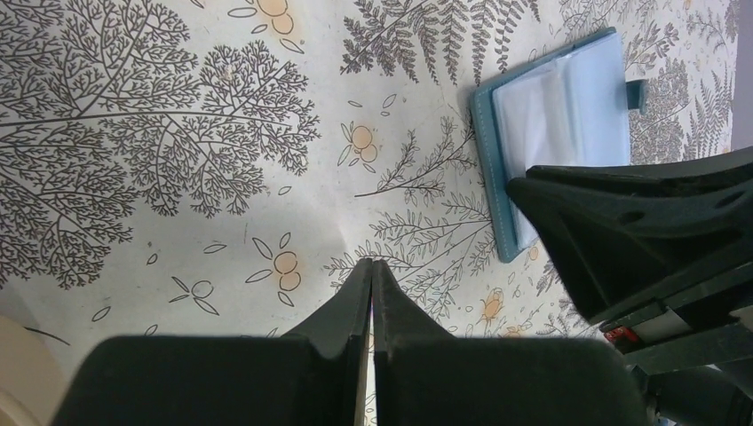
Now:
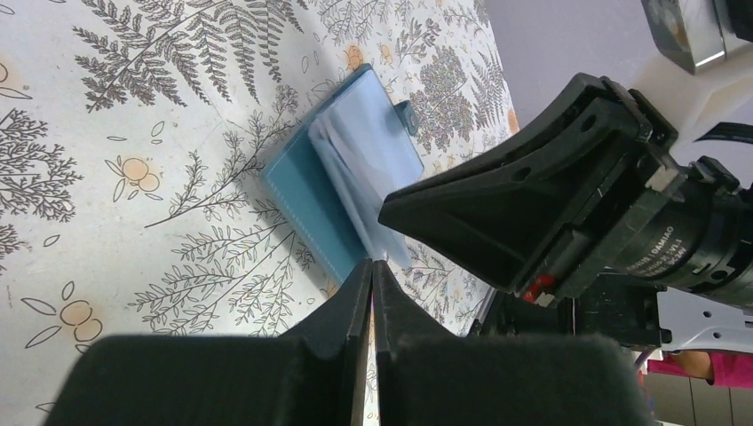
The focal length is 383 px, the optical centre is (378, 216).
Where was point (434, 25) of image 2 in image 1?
[673, 32]
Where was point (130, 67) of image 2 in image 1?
[383, 35]
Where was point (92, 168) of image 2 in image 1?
[330, 129]
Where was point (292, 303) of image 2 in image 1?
[452, 306]
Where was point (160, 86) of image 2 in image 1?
[402, 58]
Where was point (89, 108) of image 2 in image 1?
[342, 70]
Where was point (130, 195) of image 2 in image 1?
[351, 162]
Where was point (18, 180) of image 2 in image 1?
[275, 128]
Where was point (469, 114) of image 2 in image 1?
[678, 145]
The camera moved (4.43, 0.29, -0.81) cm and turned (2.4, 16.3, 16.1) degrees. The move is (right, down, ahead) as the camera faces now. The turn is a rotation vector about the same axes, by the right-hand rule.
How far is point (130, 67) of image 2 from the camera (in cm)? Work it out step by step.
In image 1: (383, 35)
Lens distortion: small
Corrected for the turn = (383, 35) rotated by (-2.4, -16.3, -16.1) degrees = (223, 66)
Disparity in x = 223 - 130 = 93 px
Pixels from centre = 223 - 378 = -155 px
Depth = (focal length * move right - pixels from centre * move ahead) / disparity = (383 * 4.43 - (-155) * (-0.81)) / 93 = (1696.69 - 125.55) / 93 = 1571.14 / 93 = 16.9 cm
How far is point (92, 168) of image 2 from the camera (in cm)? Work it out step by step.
In image 1: (330, 129)
Lens distortion: small
Corrected for the turn = (330, 129) rotated by (-2.4, -16.3, -16.1) degrees = (191, 173)
Disparity in x = 191 - 92 = 99 px
Pixels from centre = 191 - 378 = -187 px
Depth = (focal length * move right - pixels from centre * move ahead) / disparity = (383 * 4.43 - (-187) * (-0.81)) / 99 = (1696.69 - 151.47) / 99 = 1545.22 / 99 = 15.6 cm
